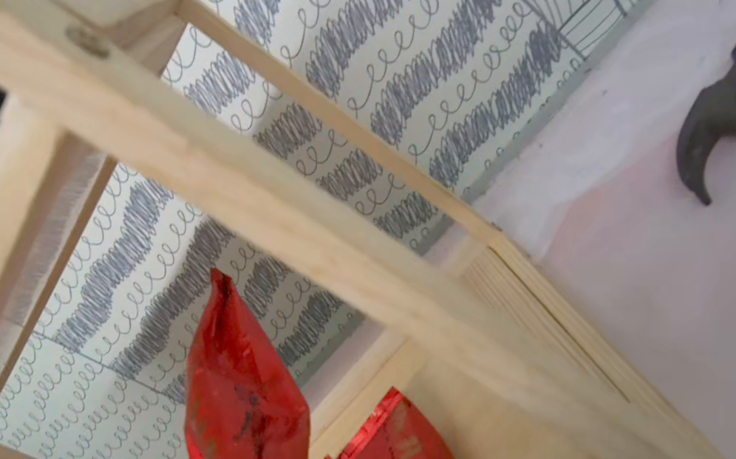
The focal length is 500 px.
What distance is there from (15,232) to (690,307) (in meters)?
0.229

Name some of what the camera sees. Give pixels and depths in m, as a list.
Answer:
- hammer (728, 114): 0.233 m

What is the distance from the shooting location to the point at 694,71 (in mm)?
274

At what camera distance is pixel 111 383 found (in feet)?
1.396

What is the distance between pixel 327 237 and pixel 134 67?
38 mm

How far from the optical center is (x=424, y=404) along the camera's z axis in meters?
0.264

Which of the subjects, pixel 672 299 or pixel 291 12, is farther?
pixel 291 12

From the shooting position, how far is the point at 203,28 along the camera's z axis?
20.9cm

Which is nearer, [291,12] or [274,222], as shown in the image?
[274,222]

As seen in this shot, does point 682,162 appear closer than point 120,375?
Yes

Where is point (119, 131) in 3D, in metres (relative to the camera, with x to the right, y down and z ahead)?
(-0.033, -0.012, 0.062)

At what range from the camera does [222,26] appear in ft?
0.693

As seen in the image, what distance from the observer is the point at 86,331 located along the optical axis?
39.5 centimetres

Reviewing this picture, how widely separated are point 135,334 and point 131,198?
0.413 ft

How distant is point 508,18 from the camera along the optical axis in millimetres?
349

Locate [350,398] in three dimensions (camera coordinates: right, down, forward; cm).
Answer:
(-1.2, 9.9, 31.0)

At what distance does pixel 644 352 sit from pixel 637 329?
0.010 m

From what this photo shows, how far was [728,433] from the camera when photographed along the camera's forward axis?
0.184 m
